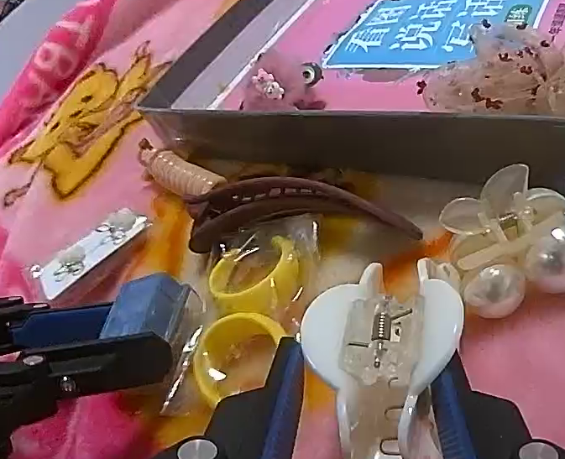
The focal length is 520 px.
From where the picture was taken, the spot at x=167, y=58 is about 18 in away.
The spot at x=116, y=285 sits 10 in from the camera.
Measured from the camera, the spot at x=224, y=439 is 3 in away.
